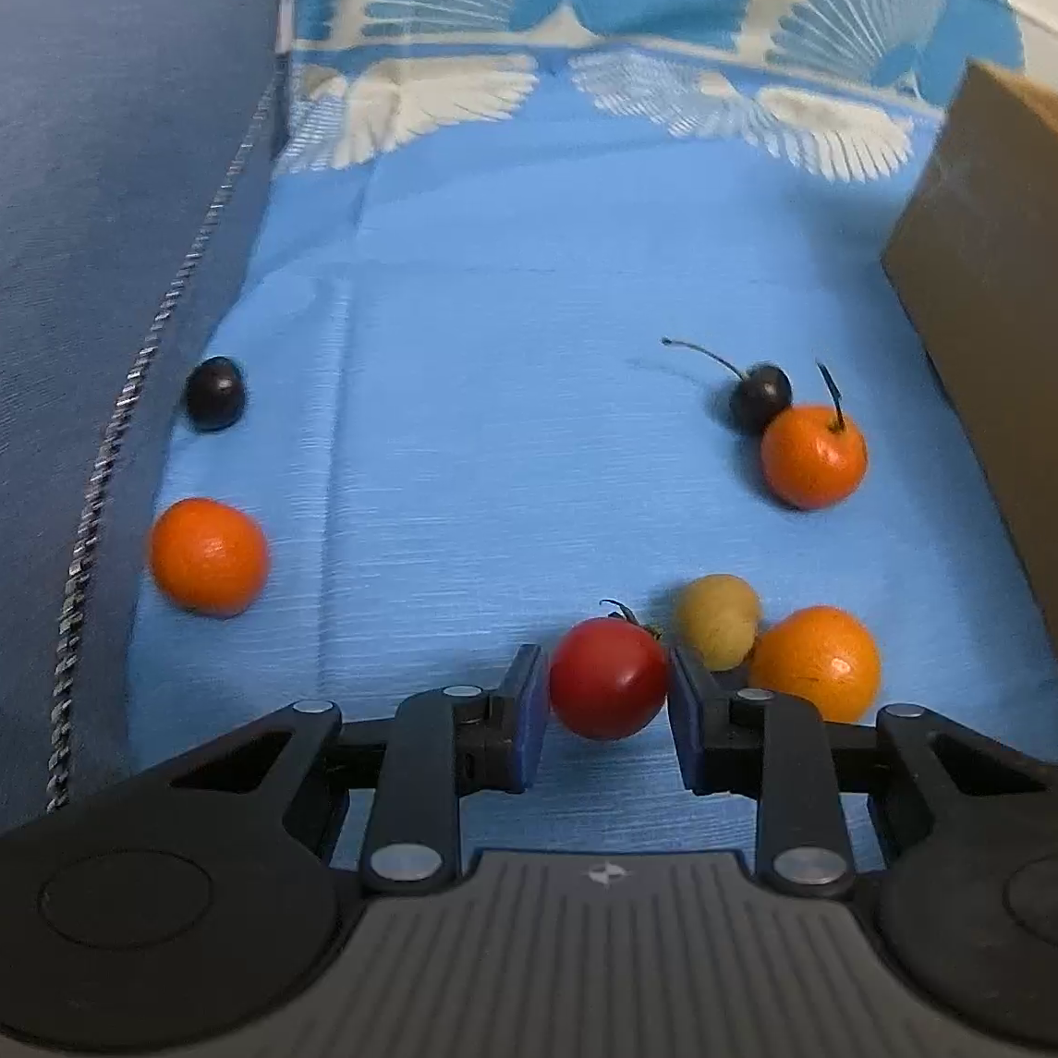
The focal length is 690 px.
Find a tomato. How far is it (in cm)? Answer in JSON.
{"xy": [608, 678], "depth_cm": 14.1}
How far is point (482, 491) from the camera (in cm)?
22.8
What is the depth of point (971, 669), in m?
0.217
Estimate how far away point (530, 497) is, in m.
0.229
